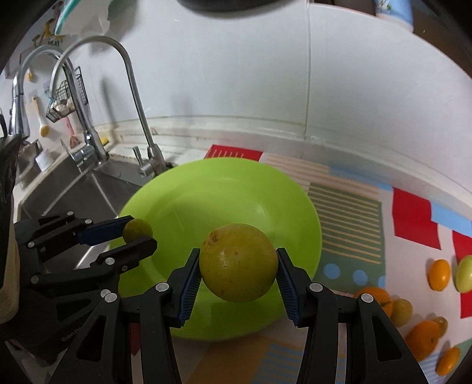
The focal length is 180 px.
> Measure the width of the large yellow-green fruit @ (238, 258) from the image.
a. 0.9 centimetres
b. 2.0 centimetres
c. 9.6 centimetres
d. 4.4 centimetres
d
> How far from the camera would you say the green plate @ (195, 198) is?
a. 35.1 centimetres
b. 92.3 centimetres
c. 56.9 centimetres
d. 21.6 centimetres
d
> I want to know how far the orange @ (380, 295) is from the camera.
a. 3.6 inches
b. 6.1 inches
a
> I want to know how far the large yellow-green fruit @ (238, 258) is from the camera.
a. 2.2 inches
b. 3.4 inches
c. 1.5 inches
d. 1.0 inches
b
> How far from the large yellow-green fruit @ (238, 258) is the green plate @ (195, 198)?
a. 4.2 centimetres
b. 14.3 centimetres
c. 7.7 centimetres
b
